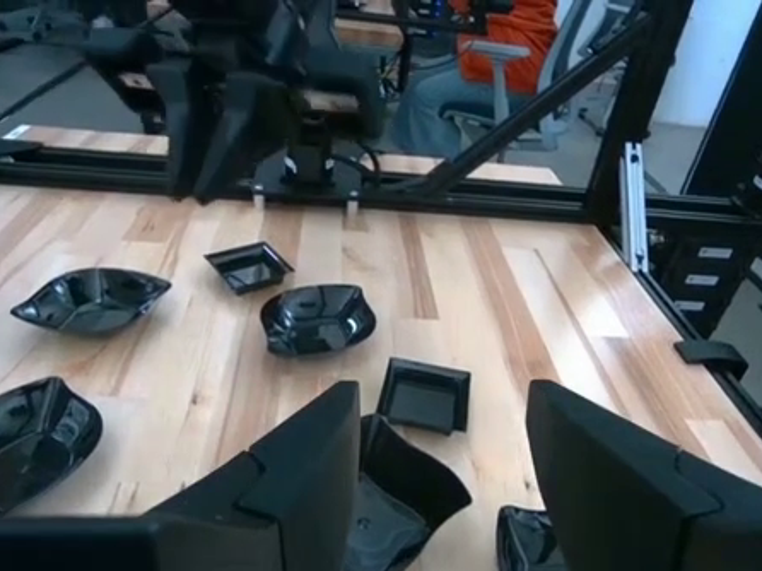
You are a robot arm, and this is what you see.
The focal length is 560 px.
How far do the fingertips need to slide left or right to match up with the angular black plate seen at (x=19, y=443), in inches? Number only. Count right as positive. -8.8
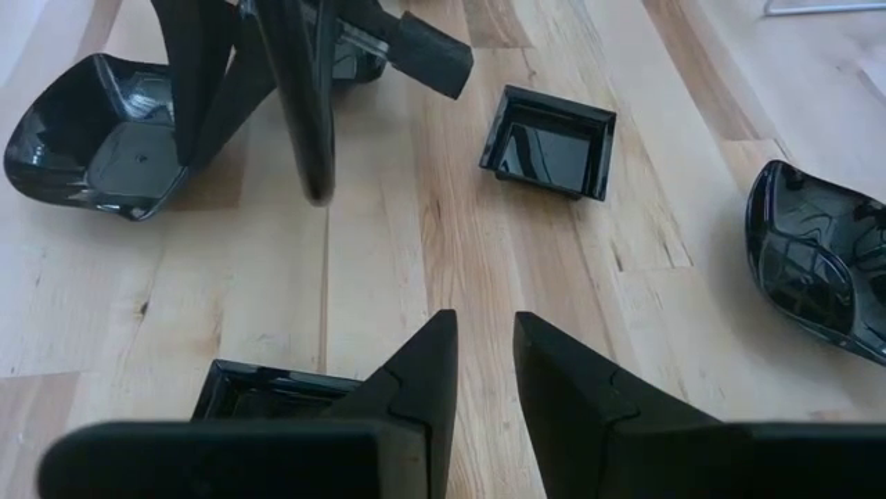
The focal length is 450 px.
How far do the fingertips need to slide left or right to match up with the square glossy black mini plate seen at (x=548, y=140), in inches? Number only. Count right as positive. 1.8
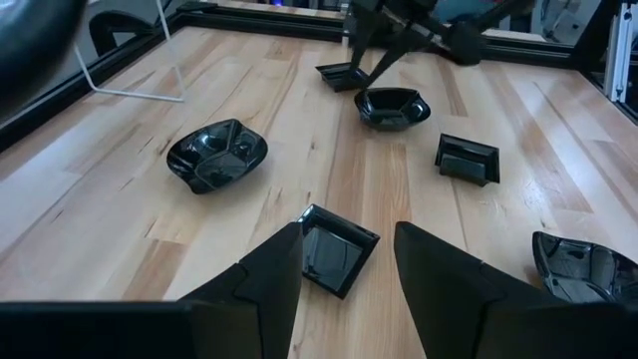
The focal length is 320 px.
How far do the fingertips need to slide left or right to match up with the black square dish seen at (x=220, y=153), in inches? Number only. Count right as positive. -4.1
